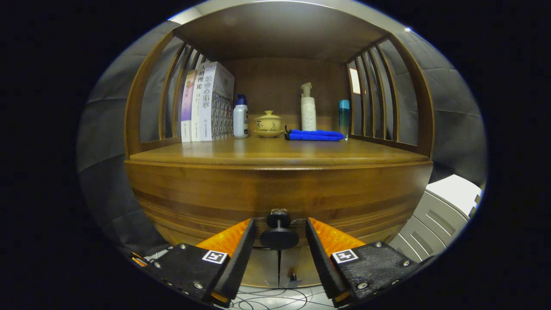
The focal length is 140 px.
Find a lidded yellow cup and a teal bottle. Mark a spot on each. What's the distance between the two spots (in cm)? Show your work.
Lidded yellow cup: at (267, 124), depth ≈ 34.5 cm
Teal bottle: at (344, 115), depth ≈ 37.1 cm
Gap in the image plane ≈ 22.8 cm
Depth gap = 37.1 - 34.5 = 2.6 cm
Total distance = √(gap in the image plane² + depth gap²) = √(22.8² + 2.6²) = 22.9 cm
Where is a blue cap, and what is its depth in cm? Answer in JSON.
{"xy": [241, 100], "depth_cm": 33.2}
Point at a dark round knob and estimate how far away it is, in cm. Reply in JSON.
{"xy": [279, 235], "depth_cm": 11.2}
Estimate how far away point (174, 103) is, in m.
0.25
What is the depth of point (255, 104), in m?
0.44
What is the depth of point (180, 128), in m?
0.29
